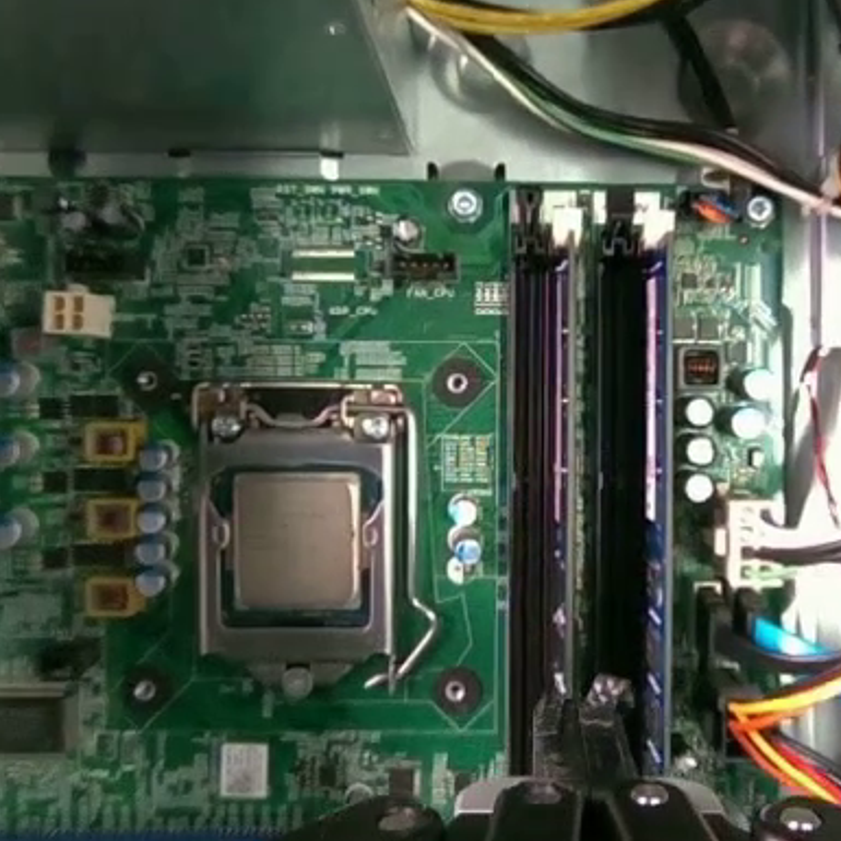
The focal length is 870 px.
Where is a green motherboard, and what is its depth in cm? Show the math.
Pixel: (119, 394)
Edge pixels: (171, 180), (171, 833)
Size in the image = 833 - 180 = 653 px
Real size ~ 15.9 cm
Depth = focal length * real size / size in the image = 870 * 15.9 / 653 = 21.2 cm
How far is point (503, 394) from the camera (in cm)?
21.3
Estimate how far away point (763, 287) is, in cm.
21.5
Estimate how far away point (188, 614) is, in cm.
20.9
